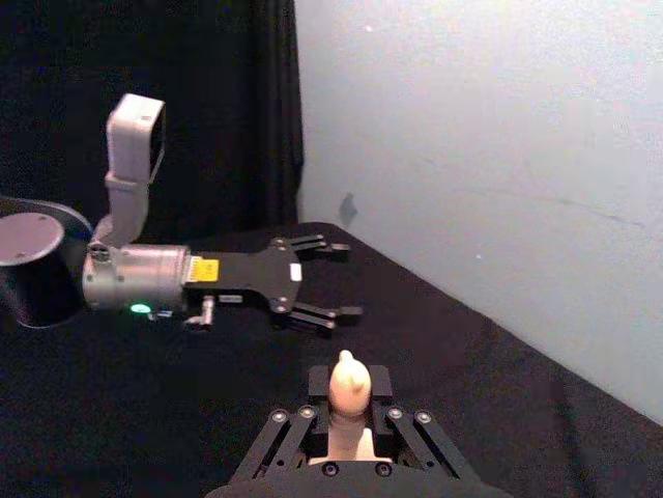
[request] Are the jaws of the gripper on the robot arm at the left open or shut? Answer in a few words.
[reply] open, spread apart
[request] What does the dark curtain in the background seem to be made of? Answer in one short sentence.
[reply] It seems to be made of black fabric.
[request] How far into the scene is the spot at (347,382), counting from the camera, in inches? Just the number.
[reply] 5.7
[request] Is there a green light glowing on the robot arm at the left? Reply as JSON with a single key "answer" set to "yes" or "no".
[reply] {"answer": "yes"}
